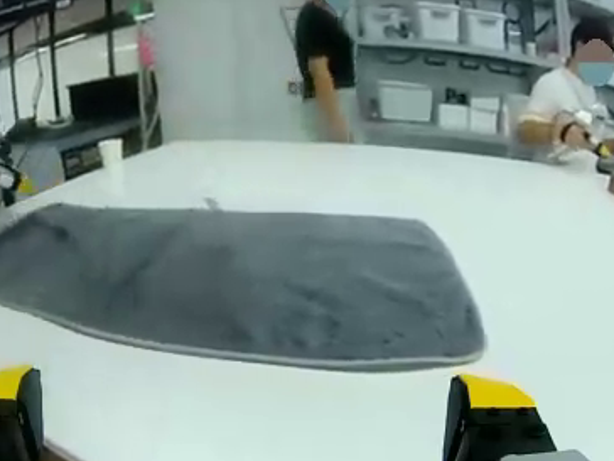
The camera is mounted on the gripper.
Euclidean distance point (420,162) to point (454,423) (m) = 0.98
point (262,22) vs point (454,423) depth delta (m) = 2.47
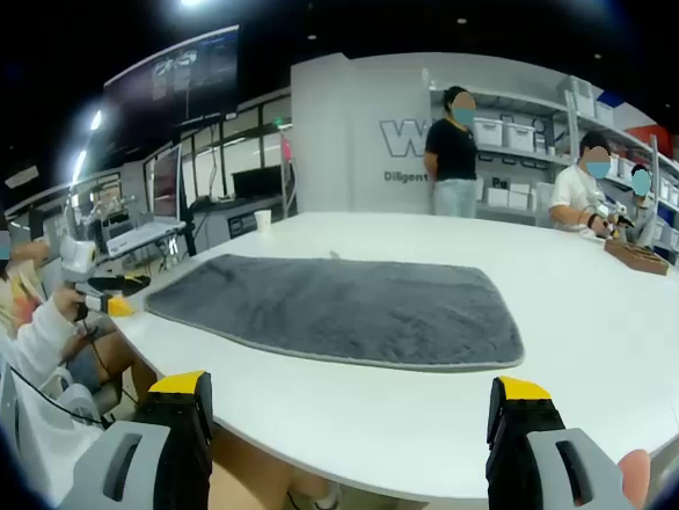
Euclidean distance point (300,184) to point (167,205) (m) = 2.48
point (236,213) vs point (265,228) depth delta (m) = 1.38
